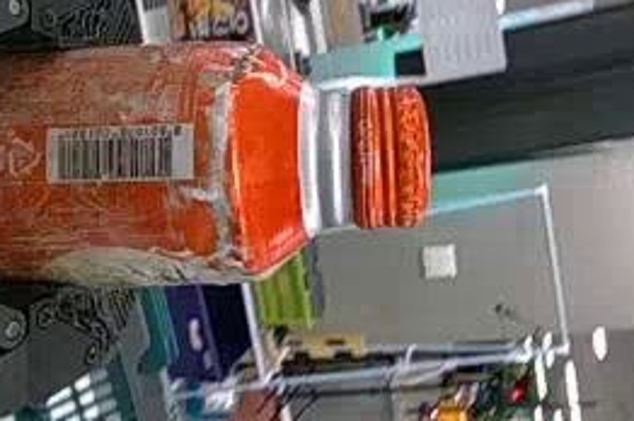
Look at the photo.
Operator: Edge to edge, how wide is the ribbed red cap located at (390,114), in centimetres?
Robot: 2.0 centimetres
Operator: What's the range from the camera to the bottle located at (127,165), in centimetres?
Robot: 12.1 centimetres
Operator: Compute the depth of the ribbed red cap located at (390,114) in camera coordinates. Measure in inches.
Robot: 5.2 inches
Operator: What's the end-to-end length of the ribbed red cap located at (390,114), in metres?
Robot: 0.036 metres
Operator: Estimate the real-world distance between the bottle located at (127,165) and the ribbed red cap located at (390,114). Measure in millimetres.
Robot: 65 millimetres
